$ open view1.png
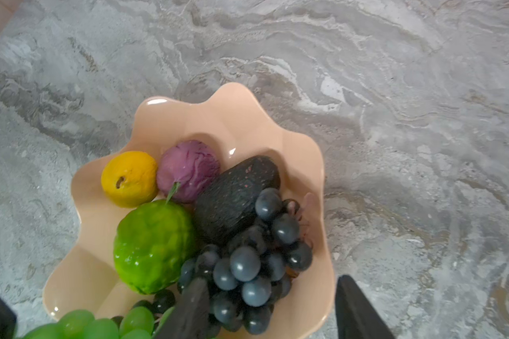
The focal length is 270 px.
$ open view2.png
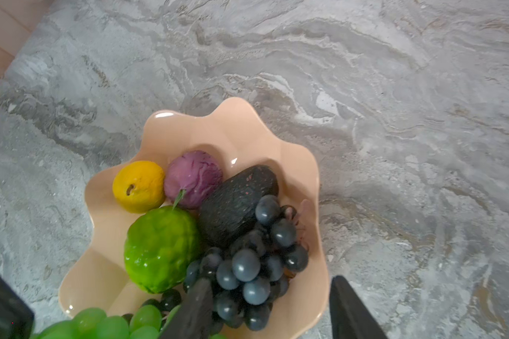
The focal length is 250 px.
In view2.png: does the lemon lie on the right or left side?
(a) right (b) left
b
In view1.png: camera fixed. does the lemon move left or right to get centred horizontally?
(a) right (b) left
a
